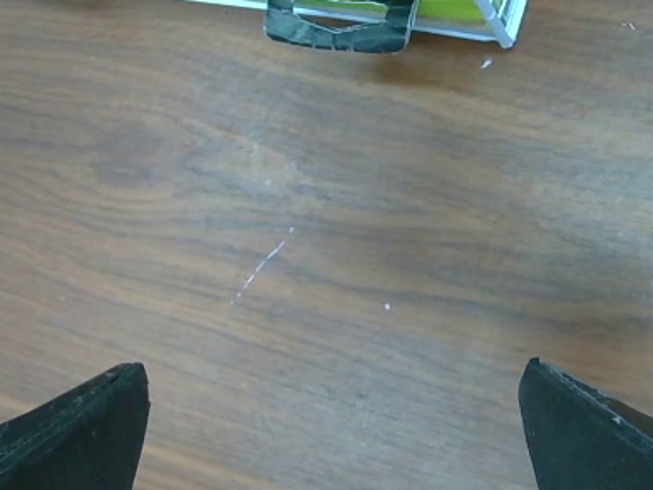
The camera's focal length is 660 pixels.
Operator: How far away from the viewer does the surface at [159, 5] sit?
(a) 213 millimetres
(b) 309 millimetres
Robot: b
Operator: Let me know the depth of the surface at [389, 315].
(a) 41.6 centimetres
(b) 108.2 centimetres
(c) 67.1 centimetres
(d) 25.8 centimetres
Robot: d
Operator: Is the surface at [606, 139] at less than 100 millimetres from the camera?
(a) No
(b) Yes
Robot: a
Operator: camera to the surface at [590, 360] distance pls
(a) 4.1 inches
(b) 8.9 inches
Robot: b
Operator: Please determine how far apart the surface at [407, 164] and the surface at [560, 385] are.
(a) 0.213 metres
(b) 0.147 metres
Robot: b
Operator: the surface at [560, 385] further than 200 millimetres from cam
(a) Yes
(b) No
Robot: b
